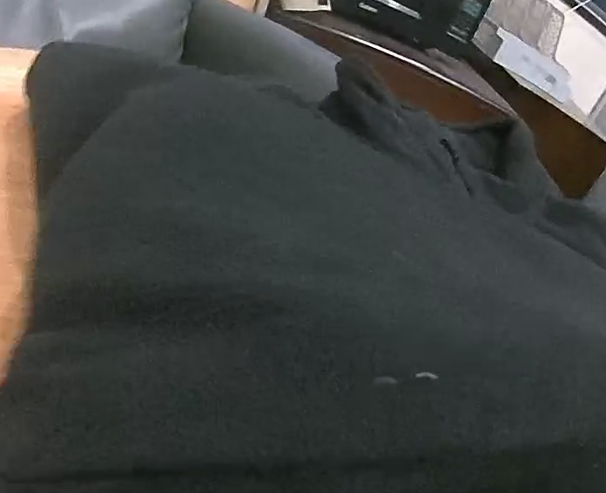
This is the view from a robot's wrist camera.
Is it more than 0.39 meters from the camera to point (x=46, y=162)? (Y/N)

N

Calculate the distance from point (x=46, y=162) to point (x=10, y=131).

around 0.049 meters

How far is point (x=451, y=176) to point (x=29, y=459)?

around 0.316 meters

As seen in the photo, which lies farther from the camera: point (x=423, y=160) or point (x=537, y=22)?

point (x=537, y=22)

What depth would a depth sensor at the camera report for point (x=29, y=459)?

around 0.072 meters

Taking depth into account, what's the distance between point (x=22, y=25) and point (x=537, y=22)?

around 1.691 meters

